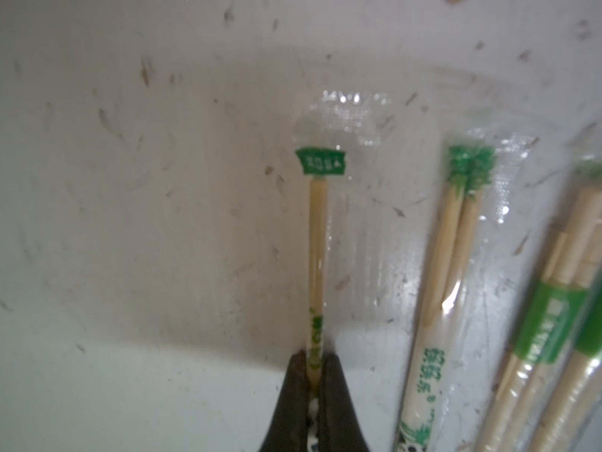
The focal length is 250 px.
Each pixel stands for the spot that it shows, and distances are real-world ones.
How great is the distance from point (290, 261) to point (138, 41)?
69 mm

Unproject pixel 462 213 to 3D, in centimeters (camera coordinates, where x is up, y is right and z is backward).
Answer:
(0.4, 4.7, -7.1)

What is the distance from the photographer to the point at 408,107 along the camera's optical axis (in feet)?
0.208

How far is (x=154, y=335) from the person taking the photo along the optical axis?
100 millimetres

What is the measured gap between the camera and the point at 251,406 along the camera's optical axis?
0.352ft

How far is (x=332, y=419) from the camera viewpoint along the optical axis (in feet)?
0.211

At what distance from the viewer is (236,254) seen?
84mm

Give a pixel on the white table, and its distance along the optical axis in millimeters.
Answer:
(110, 195), 82 millimeters

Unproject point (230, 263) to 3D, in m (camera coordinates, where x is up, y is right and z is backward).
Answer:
(-0.012, -0.023, -0.086)

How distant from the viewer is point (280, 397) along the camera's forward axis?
0.240ft

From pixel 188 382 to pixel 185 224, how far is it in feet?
0.214

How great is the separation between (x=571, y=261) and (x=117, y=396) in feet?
0.573

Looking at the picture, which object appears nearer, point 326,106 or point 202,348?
point 326,106

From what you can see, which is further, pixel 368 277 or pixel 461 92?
pixel 368 277

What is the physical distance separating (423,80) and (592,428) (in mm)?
139

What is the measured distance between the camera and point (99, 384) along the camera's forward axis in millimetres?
112

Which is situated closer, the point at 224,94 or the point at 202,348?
the point at 224,94

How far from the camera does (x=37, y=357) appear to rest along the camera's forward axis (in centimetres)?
11.0
